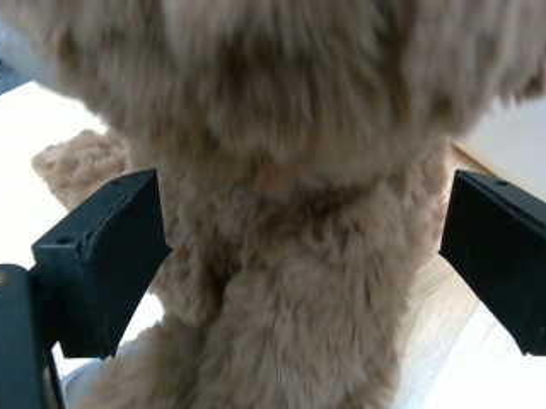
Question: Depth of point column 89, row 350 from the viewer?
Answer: About 7.1 centimetres.

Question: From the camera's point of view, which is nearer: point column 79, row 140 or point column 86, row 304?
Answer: Point column 86, row 304.

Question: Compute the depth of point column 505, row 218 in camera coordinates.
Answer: About 7.5 centimetres.

